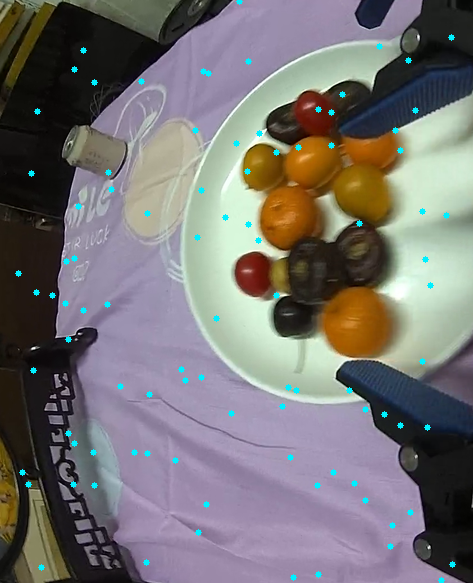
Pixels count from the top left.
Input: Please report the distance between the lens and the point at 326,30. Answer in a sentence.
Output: The distance from the camera to the point at 326,30 comes out to 25.3 cm.
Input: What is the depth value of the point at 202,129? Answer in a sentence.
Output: The depth of the point at 202,129 is 35.4 cm.
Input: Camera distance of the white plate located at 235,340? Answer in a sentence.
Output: From the lens, the white plate located at 235,340 is about 25.1 cm away.
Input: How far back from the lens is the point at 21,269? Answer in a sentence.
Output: The point at 21,269 lies at roughly 98.9 cm from the camera.
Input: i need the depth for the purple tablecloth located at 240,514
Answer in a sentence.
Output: The purple tablecloth located at 240,514 has a depth from the camera of 25.2 cm.
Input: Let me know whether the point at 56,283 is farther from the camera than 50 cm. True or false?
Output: true
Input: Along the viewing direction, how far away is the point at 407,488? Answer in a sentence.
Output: From where the picture was taken, the point at 407,488 is about 17.2 cm away.
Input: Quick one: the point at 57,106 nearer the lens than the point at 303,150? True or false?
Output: false
